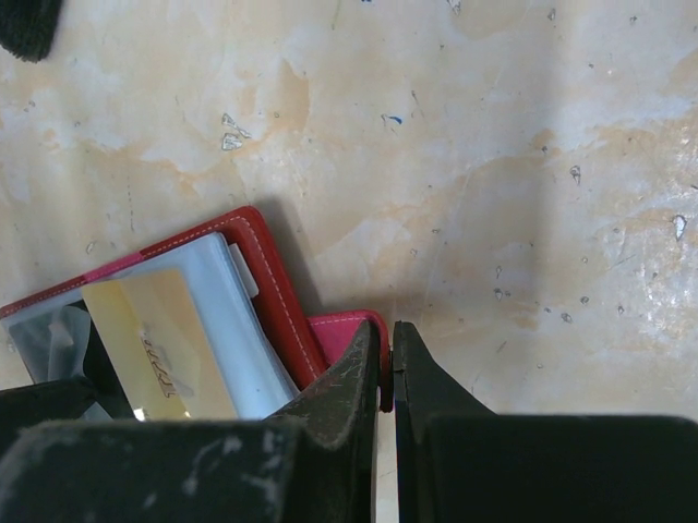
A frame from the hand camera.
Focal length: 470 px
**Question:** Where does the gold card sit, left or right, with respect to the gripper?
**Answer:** left

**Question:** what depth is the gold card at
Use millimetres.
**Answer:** 172 mm

